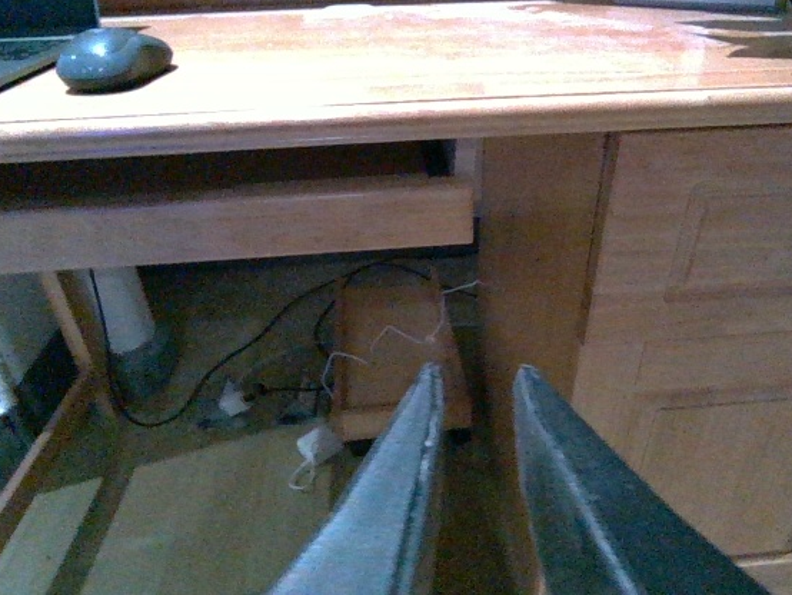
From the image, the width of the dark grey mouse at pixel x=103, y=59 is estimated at 44 mm.
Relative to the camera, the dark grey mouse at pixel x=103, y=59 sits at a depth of 390 mm.
